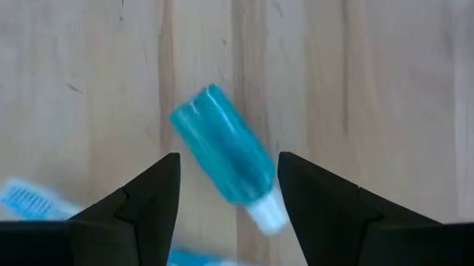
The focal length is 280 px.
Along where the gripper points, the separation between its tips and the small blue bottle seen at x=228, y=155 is 4.0 cm.
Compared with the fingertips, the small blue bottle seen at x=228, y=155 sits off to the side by 0.4 cm right.
